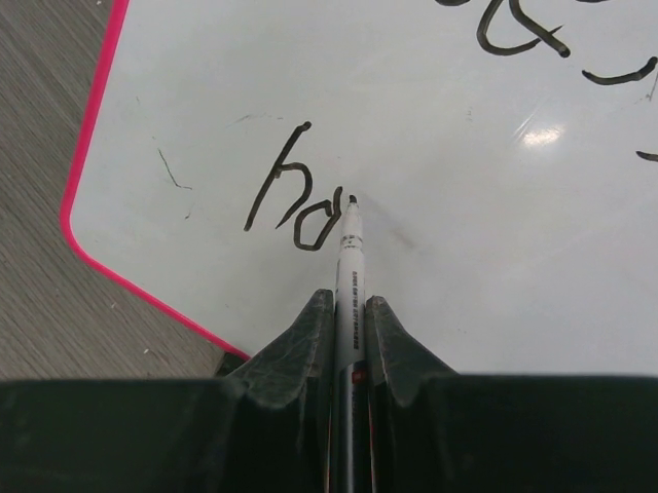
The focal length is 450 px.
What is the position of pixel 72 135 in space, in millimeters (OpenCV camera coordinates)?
(-167, -73, 302)

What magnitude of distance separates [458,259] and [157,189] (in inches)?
5.89

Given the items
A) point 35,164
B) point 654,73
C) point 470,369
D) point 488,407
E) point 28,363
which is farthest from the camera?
point 35,164

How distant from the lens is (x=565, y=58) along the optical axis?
0.496 ft

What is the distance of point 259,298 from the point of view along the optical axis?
0.243m

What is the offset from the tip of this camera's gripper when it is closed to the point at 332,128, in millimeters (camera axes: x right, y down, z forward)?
(-6, -69, 39)

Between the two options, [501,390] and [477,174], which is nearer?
[501,390]

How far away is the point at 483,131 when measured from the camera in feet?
0.563

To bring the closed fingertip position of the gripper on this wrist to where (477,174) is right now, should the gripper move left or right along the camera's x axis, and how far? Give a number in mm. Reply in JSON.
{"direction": "right", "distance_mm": 54}

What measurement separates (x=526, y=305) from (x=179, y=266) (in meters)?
0.180

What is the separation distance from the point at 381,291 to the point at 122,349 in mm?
172

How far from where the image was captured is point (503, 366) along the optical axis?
8.64 inches

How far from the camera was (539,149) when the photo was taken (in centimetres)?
16.9

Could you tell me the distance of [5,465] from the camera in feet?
0.105

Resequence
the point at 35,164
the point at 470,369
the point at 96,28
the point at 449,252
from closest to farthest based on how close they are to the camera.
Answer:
the point at 449,252 → the point at 470,369 → the point at 35,164 → the point at 96,28

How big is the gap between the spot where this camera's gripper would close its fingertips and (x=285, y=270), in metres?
0.086

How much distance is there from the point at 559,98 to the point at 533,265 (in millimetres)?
72

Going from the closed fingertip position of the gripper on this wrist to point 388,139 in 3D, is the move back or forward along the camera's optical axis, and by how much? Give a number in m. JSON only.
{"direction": "forward", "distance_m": 0.035}

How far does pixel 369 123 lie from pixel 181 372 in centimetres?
19.9

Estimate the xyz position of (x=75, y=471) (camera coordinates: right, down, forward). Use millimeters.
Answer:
(-17, 16, 31)

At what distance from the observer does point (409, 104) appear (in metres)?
0.175

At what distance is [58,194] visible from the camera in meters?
0.293

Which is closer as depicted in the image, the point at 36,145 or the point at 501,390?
the point at 501,390

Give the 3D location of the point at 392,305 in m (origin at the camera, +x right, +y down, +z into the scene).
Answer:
(0.032, 0.030, 0.221)

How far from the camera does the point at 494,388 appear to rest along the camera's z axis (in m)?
0.033

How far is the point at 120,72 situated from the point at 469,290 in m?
0.184

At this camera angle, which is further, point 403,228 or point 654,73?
point 403,228
